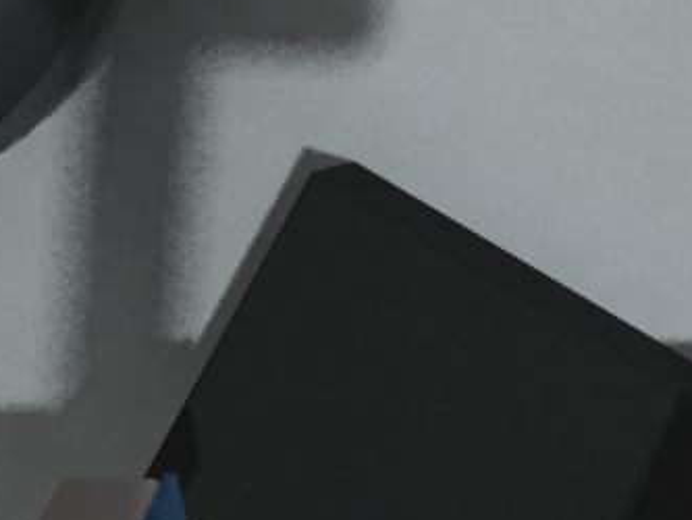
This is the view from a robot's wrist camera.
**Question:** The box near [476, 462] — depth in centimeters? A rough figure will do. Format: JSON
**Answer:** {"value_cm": 17}

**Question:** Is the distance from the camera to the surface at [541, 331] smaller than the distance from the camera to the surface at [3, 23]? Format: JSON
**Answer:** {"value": true}

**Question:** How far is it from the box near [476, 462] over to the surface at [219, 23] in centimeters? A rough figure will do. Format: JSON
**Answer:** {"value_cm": 9}

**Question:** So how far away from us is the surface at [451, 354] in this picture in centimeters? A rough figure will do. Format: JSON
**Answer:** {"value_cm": 17}

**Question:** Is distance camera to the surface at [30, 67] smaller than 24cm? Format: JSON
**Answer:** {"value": true}

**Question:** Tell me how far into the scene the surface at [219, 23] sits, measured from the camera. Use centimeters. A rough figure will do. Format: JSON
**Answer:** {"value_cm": 20}

